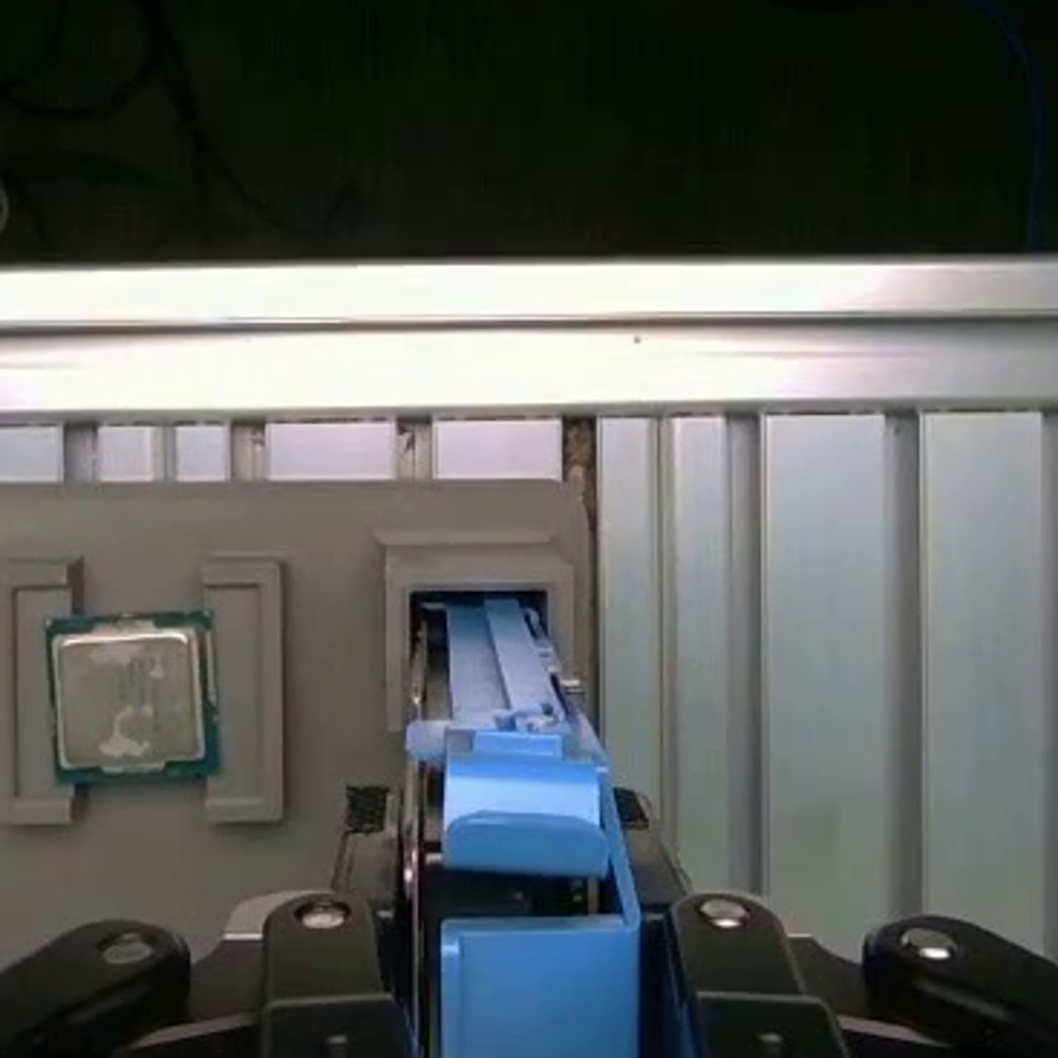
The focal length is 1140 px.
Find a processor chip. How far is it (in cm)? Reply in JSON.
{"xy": [134, 676], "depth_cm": 25.3}
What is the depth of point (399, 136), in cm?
109.8
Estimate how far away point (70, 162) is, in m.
1.09
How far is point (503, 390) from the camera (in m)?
0.28
